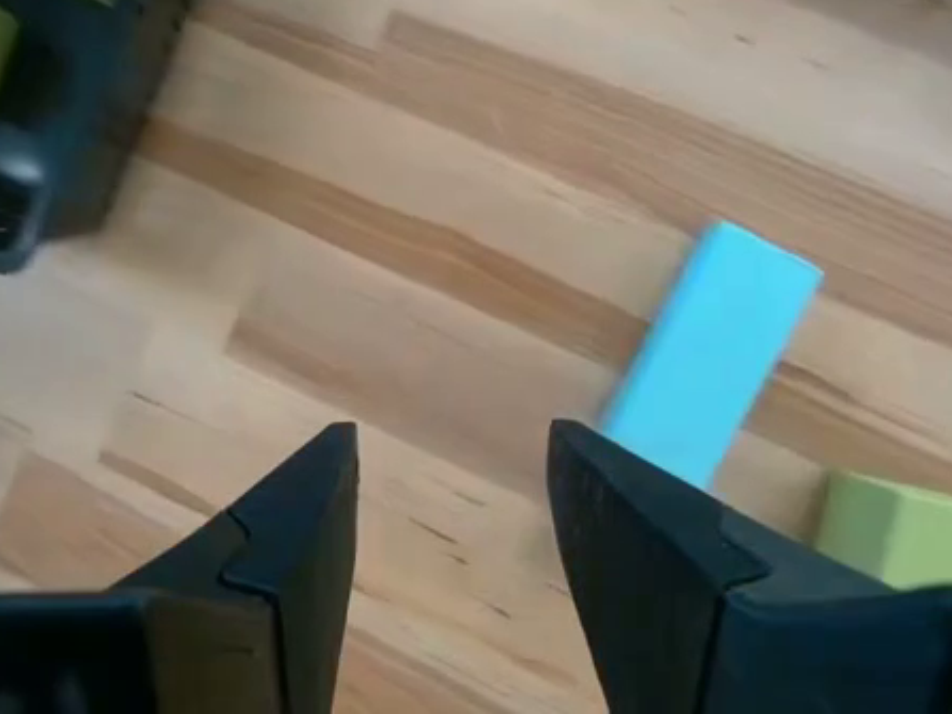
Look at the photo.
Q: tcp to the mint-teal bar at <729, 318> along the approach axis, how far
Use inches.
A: 3.1 inches
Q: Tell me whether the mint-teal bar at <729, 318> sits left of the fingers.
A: No
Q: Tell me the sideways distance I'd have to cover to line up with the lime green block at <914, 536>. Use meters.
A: 0.116 meters to the right
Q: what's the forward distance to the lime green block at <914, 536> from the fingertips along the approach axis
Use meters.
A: 0.043 meters
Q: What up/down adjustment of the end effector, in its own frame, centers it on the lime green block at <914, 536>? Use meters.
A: 0.049 meters down
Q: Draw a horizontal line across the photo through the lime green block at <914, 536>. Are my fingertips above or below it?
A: Above
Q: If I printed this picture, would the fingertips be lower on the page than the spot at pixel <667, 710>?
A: No
